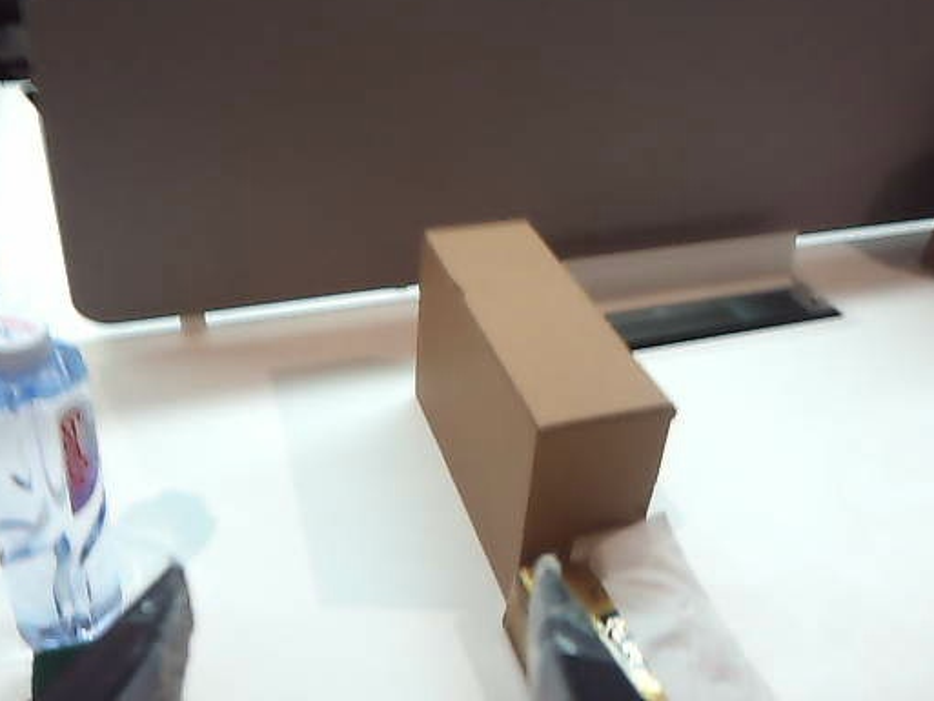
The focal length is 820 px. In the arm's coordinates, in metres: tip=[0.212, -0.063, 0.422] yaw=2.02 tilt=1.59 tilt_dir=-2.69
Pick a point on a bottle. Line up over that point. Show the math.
Bottle: at (20, 392)
Going straight down, the gripper lands: below the picture
Error right in the picture ≈ -0.194 m
Error up in the picture ≈ 0.263 m
Picture right, in the arm's axes = (cos(yaw), sin(yaw)) = (cos(2.02), sin(2.02)) = (-0.434, 0.901)
Picture up, in the arm's axes = (-sin(yaw), cos(yaw)) = (-0.901, -0.434)
Move = error right * picture right + error up * picture up = -0.194 * (-0.434, 0.901) + 0.263 * (-0.901, -0.434) = (-0.153, -0.289) m
New position = tip + move = (0.212, -0.063) + (-0.153, -0.289) = (0.059, -0.352) m
Length of the move = sqrt((-0.153)^2 + (-0.289)^2) = 0.327 m
Lined up already (within 0.02 m)? 0.327 >= 0.02, so no
